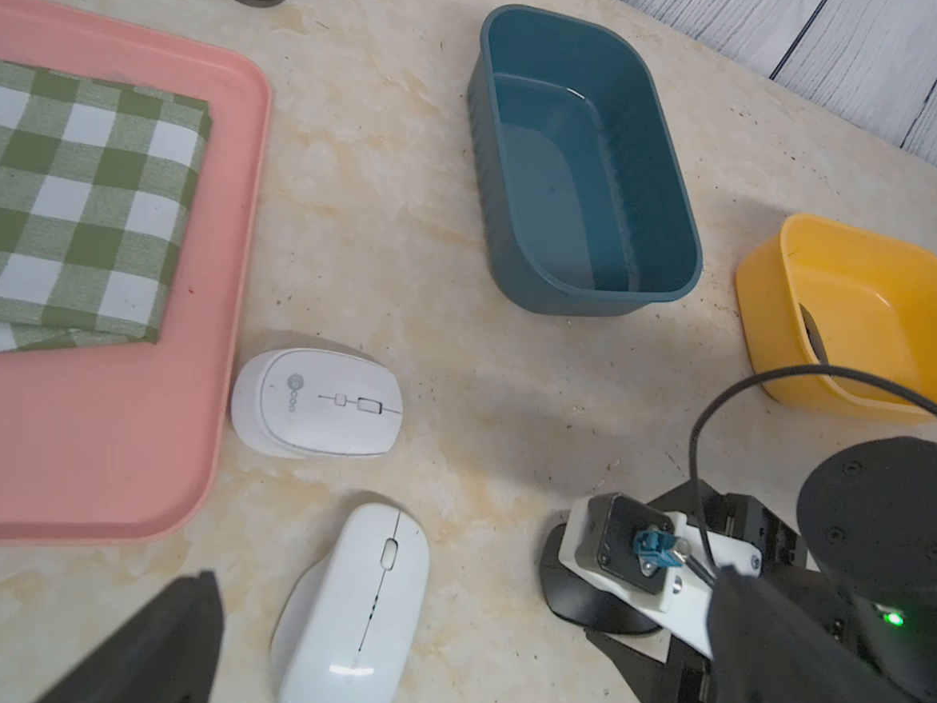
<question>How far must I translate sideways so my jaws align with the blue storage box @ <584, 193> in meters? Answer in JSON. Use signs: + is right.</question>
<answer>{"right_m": 0.122}</answer>
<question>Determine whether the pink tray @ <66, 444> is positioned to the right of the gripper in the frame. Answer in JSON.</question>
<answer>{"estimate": false}</answer>
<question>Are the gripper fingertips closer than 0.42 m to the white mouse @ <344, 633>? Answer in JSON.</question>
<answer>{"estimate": true}</answer>
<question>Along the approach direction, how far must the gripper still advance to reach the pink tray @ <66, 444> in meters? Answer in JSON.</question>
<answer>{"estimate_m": 0.147}</answer>
